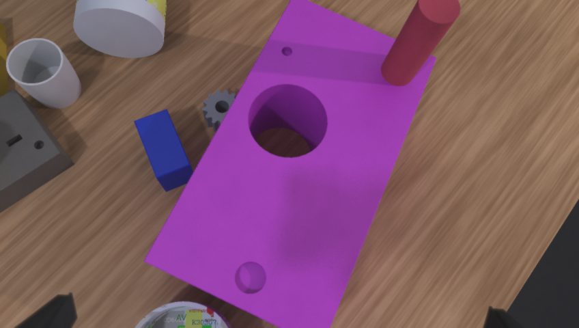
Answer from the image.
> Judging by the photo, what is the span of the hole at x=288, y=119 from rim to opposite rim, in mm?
About 51 mm
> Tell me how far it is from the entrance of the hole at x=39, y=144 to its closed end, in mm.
About 5 mm
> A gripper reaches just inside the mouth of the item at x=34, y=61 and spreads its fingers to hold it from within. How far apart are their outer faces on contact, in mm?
About 35 mm
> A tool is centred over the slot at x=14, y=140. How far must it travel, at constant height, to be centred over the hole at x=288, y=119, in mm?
About 188 mm
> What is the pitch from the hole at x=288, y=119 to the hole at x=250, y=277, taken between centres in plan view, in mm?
About 100 mm
